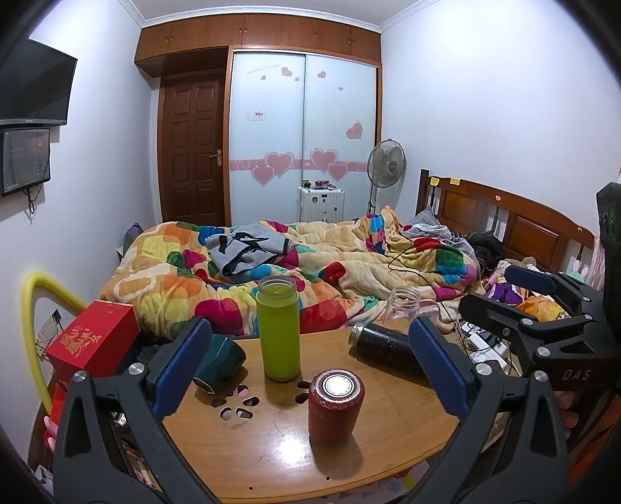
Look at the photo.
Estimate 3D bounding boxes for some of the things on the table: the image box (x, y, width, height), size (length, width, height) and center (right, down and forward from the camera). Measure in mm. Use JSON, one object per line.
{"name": "dark red canister", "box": [308, 369, 56, 74], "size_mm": [54, 46, 131], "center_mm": [25, 203, 239]}

